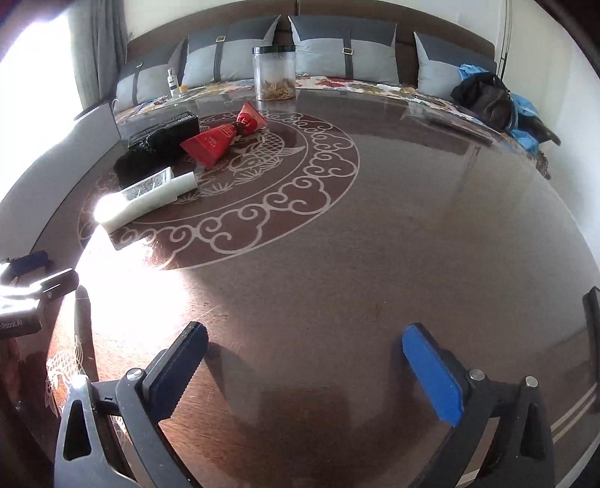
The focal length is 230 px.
Tell me the distance from the camera to the red packet near (225, 139). (in mm) No need to be exact. Return JSON. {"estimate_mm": 219}
At what distance from the camera does the white tube near (150, 197) appear? (in mm) No need to be exact. Return JSON. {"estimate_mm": 166}
depth from camera for the spot at (268, 439)
(in mm) No need to be exact. Return JSON. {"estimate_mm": 81}
